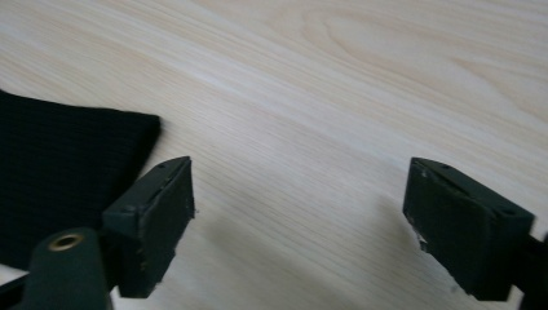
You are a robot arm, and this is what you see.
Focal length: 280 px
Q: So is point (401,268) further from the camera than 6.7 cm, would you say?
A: yes
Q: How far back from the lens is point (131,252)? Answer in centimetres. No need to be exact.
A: ~6 cm
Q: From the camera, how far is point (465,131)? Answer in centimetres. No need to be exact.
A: ~12 cm
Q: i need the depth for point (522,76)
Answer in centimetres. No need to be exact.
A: ~13 cm
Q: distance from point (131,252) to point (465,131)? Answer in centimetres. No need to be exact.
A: ~14 cm
